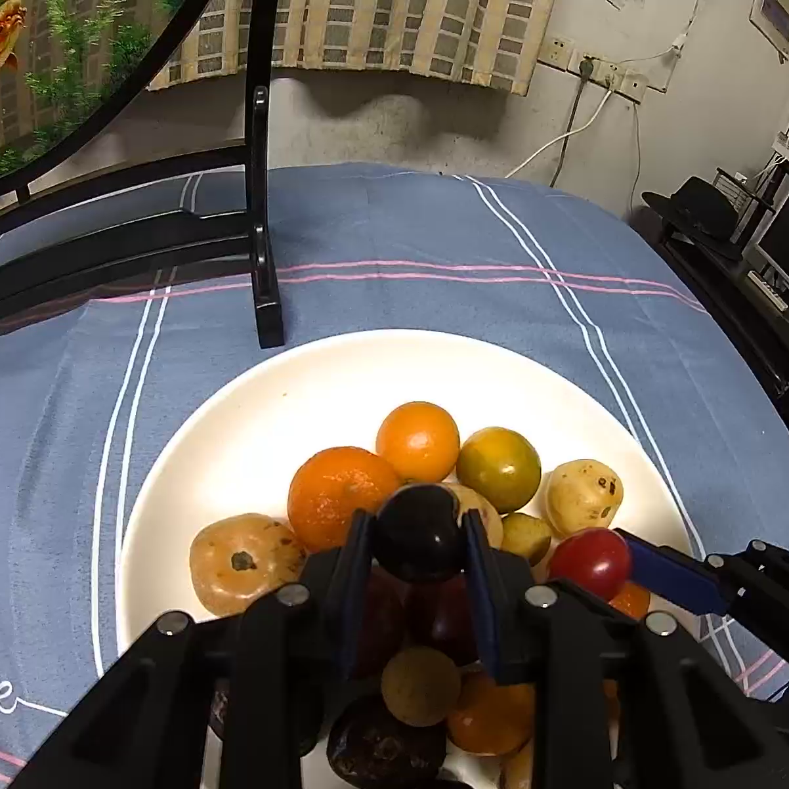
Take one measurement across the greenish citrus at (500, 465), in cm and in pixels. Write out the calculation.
True span ≈ 3.9 cm
Edges: (467, 439), (535, 494)
Span in pixels = √((535 - 467)² + (494 - 439)²) = 87 px
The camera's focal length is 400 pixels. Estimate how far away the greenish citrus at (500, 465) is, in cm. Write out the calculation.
Depth = focal length × true span / span in pixels = 400 × 3.9 / 87 = 17.9 cm
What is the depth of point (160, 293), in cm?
24.7
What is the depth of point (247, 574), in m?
0.126
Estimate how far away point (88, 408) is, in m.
0.180
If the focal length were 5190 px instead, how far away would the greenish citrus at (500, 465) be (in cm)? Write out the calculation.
Depth = focal length × true span / span in pixels = 5190 × 3.9 / 87 = 232.7 cm
